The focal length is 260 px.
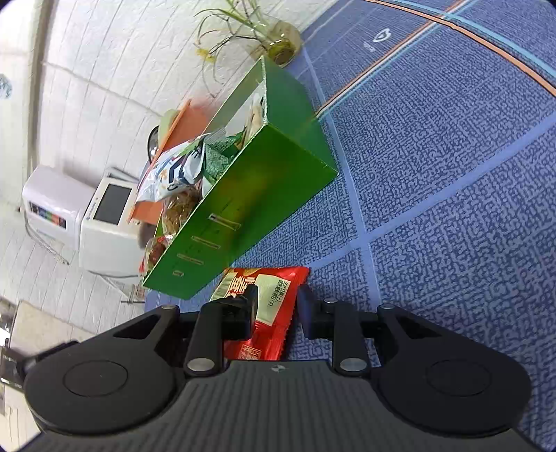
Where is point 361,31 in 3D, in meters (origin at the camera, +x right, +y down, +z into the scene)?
(0.102, -0.245, 0.245)

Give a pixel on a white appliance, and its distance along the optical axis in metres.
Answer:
(80, 212), 0.667 metres

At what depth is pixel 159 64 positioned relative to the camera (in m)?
0.504

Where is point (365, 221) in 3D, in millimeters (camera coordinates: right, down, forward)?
(50, -3, 148)

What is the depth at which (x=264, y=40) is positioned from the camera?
39.0 cm

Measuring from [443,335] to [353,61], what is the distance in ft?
0.891

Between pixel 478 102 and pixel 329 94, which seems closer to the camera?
pixel 478 102

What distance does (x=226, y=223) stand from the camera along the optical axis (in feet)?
0.701

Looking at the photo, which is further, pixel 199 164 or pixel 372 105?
pixel 199 164

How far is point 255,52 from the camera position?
421 mm

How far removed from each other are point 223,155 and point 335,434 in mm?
191

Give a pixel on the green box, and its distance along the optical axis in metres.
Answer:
(250,202), 0.196 metres

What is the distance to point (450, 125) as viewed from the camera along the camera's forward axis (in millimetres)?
117

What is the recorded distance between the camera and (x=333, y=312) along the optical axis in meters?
0.089

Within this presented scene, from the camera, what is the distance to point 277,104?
6.98 inches

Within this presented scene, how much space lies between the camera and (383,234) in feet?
0.438

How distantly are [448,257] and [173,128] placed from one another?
0.498 m

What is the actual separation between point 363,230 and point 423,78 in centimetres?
12.2

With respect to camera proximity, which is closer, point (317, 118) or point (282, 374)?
point (282, 374)
